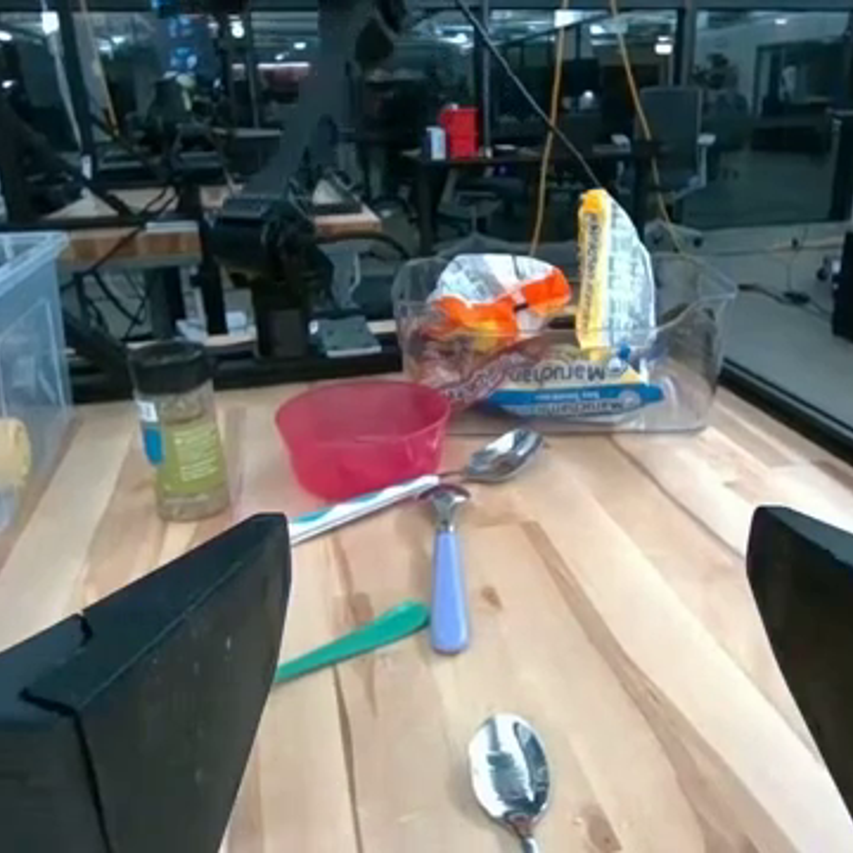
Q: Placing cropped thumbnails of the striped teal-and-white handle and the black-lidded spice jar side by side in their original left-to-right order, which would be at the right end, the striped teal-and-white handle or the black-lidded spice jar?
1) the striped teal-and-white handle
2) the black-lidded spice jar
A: 1)
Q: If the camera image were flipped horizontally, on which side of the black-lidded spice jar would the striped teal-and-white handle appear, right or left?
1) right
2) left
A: 2)
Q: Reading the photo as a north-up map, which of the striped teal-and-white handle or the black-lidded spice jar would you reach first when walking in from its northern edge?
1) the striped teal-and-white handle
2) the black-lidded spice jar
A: 2)
